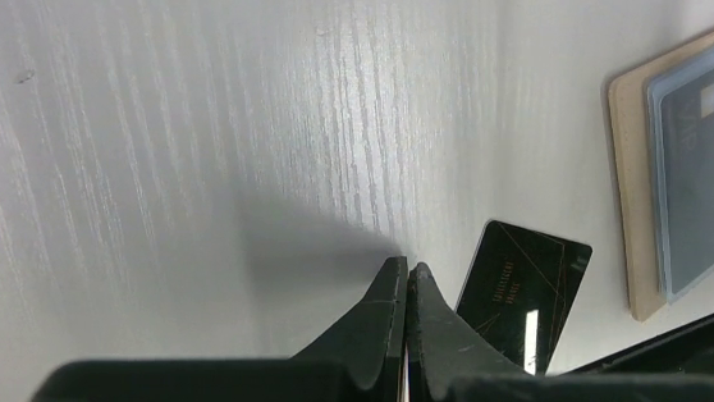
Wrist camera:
**Question:** What is the remaining forward travel for the fingers to reach the tan card holder located at 632,196?
(1) 0.042 metres
(2) 0.061 metres
**Answer:** 1

**Question:** fingertips to the sleeved card located at 703,172, forward component along the tool axis only?
(1) 0.019 metres
(2) 0.057 metres
(3) 0.032 metres
(4) 0.011 metres
**Answer:** 2

**Question:** Lateral offset direction of the sleeved card located at 703,172 relative to the TCP: left or right?
(1) right
(2) left
**Answer:** 1

**Question:** What's the left-right separation from the fingertips to the tan card holder located at 632,196?
(1) right: 0.084 metres
(2) left: 0.084 metres
**Answer:** 1

